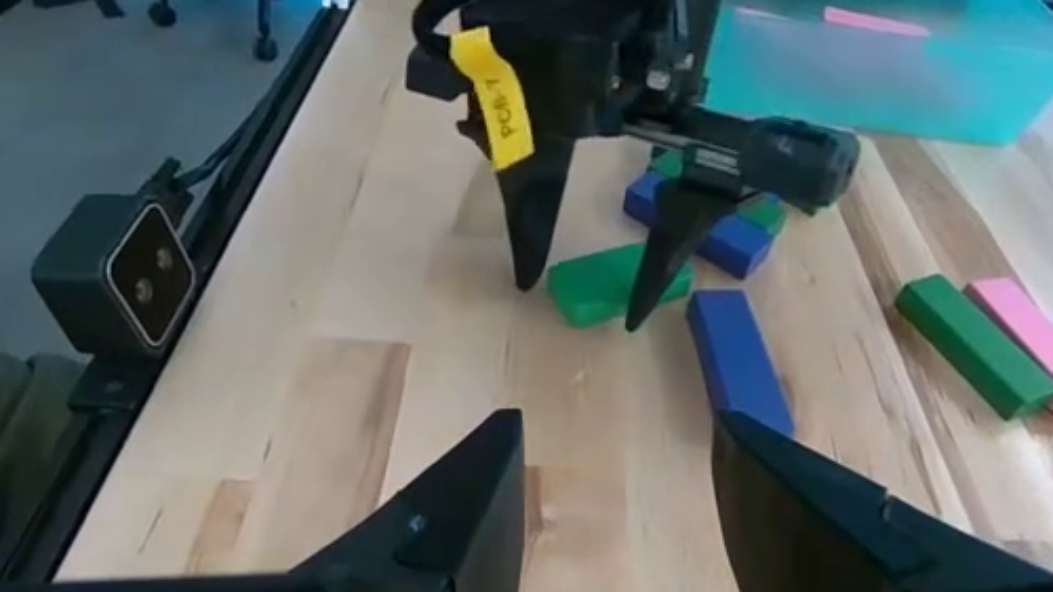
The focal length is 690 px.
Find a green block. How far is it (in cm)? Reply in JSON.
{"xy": [1014, 384], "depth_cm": 29.1}
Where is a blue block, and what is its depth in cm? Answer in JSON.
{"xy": [733, 352], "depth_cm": 28.9}
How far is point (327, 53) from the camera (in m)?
0.455
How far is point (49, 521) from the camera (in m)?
0.224
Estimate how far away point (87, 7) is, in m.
2.166
